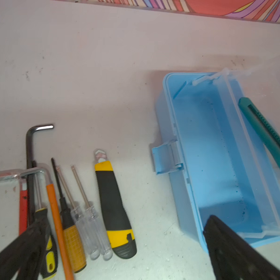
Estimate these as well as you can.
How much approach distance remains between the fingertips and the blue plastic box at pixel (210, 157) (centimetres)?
20.5 centimeters
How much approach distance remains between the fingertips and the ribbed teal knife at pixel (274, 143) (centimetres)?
15.4 centimeters
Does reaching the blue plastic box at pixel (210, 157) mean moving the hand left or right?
right
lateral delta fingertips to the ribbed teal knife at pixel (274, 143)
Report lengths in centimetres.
right by 23.8 centimeters
